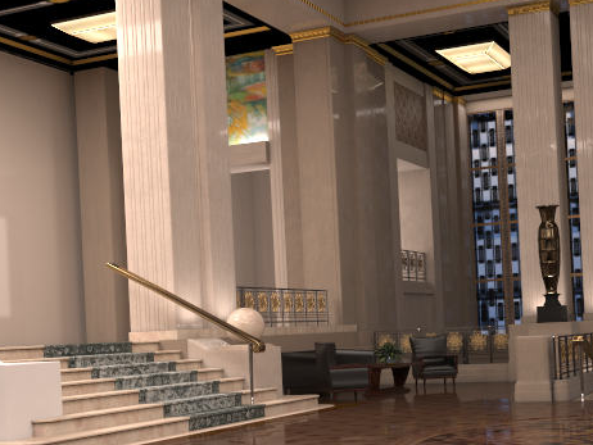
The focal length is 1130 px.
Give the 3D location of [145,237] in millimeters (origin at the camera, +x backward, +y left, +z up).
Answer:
(-14889, 1988, -208)

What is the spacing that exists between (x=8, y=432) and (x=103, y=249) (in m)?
12.5

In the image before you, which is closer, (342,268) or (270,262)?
(342,268)

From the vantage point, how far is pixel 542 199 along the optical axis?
1925cm

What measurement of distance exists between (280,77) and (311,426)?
36.1 feet

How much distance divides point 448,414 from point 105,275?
1111cm

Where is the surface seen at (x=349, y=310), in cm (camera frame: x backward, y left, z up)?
(-2017, -95, -159)

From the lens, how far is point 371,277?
20835 millimetres

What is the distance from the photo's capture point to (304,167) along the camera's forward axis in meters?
20.3

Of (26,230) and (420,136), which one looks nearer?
(26,230)

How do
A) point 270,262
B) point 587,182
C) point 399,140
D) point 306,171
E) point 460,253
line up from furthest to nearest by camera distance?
1. point 270,262
2. point 460,253
3. point 399,140
4. point 306,171
5. point 587,182

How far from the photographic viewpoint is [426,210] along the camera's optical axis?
2507 centimetres

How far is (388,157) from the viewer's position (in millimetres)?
22658

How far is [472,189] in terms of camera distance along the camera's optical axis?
2736 centimetres

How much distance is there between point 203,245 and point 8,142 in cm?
667

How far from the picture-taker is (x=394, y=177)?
2295cm

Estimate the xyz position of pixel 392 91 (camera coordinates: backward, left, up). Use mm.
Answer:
(-23213, -1920, 2612)

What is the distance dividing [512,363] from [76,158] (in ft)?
31.4

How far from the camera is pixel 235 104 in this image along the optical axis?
21871 millimetres

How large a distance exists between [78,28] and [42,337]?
5773 mm

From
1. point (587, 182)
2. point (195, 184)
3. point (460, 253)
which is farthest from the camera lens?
point (460, 253)

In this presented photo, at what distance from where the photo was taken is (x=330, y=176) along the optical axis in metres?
20.1
